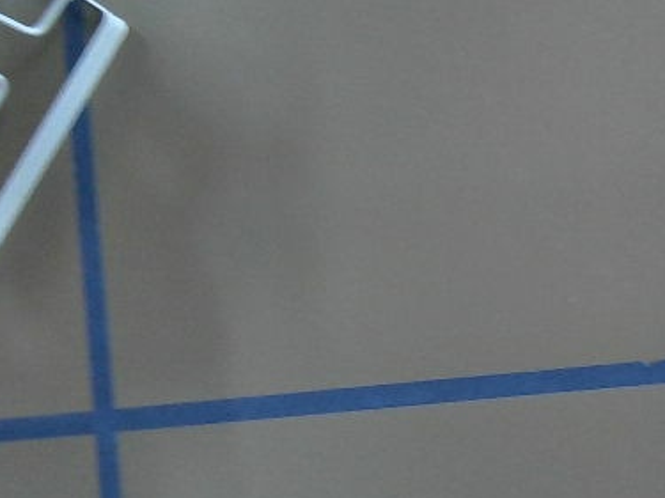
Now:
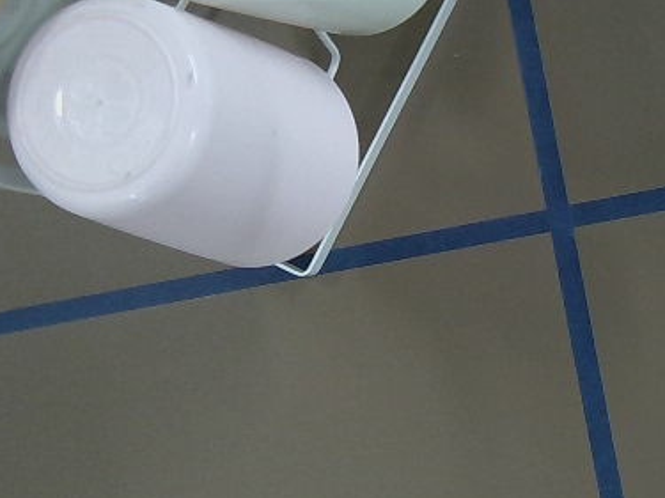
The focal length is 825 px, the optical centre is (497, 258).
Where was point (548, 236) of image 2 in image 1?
[92, 438]
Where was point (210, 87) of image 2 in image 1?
out of view
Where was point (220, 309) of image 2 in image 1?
out of view
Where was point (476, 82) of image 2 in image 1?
[40, 278]
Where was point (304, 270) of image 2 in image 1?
out of view
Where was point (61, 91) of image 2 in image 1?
out of view
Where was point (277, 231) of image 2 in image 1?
out of view
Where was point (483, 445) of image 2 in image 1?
out of view
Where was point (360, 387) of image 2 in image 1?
out of view
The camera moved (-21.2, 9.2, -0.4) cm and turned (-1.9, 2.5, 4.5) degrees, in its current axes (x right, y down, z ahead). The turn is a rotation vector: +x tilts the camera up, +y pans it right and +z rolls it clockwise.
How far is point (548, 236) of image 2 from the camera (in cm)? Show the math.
In image 1: (92, 438)
Lens distortion: small
With the camera's turn undone = (92, 438) rotated by (1.9, -2.5, -4.5) degrees = (64, 446)
Disparity in x = 64 - 548 = -484 px
Pixels from centre = 64 - 497 = -433 px
Depth = (focal length × move right - pixels from centre × move ahead) / disparity = (825 × (-21.2) - (-433) × (-0.4)) / (-484) = (-17490 - 173.2) / (-484) = -17663.2 / (-484) = 36.5 cm
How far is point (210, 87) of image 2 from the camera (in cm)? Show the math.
In image 1: out of view, so can't triangulate
Estimated depth ≈ 20.9 cm
